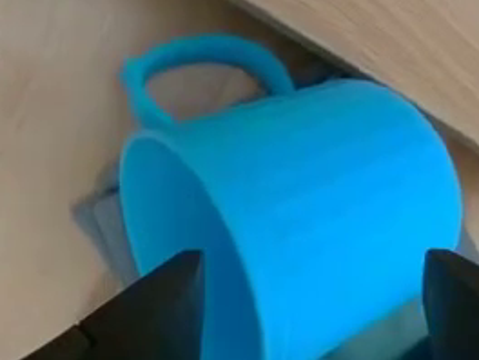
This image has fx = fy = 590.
Q: From the camera's angle, does the handle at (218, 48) head right if it's pushed at the light blue mug?
A: yes
Q: A person stands opposite the camera, facing it. Is 'reach right from the light blue mug' the right advice for getting the handle?
A: yes
